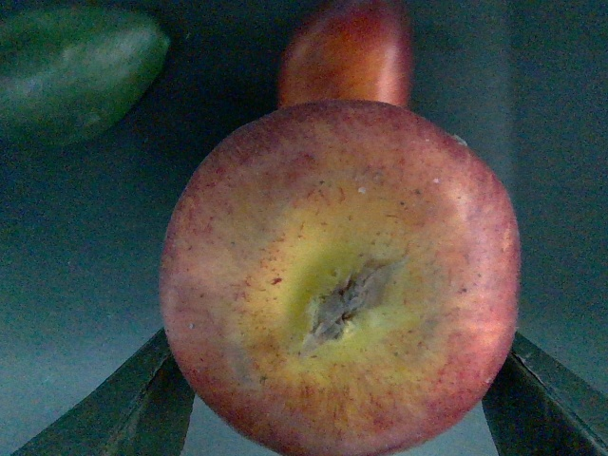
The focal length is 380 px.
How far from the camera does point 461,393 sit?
0.06 metres

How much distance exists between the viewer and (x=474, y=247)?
0.201 feet

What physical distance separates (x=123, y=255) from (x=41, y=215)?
2.04 inches

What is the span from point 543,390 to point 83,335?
0.712 ft

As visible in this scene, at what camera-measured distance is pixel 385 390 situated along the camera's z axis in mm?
61

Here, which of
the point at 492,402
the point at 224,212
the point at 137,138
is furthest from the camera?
the point at 137,138

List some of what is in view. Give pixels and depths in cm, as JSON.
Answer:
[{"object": "apple", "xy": [340, 280], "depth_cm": 6.1}]

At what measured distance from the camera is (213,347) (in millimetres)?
62

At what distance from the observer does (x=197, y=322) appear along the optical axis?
0.06 metres

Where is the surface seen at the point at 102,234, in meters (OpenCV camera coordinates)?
(-0.114, 0.001, 0.212)

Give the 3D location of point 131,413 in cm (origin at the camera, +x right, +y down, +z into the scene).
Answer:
(-2.9, 3.0, 6.2)

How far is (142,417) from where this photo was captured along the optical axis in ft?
0.21

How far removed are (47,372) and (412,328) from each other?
0.22 m

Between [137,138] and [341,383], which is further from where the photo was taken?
[137,138]

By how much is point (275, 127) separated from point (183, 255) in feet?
0.09

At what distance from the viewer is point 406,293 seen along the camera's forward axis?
6.1cm

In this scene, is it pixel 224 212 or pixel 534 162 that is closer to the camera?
pixel 224 212

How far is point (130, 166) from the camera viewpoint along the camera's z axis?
21.2 cm
